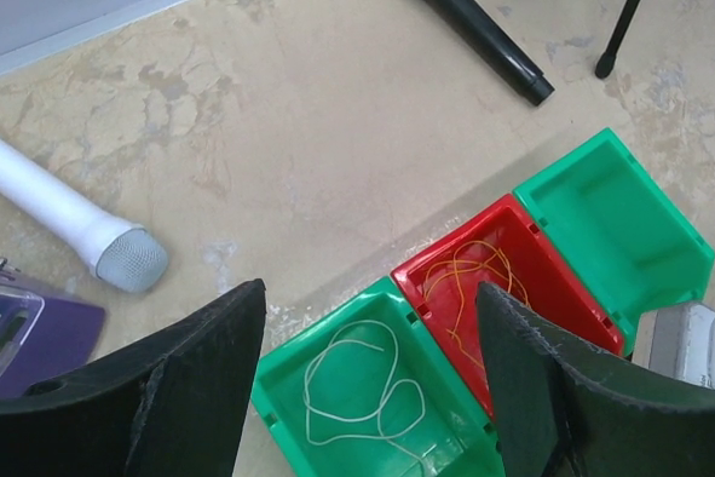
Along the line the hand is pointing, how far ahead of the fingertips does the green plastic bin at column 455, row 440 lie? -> 3.5 cm forward.
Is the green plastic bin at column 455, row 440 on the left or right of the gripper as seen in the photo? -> Going by the photo, right.
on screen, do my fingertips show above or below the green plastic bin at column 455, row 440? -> In the shot, the fingertips are above the green plastic bin at column 455, row 440.
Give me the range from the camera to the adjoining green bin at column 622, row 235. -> Close to 45.5 cm.
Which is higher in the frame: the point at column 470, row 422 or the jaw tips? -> The jaw tips are higher in the frame.
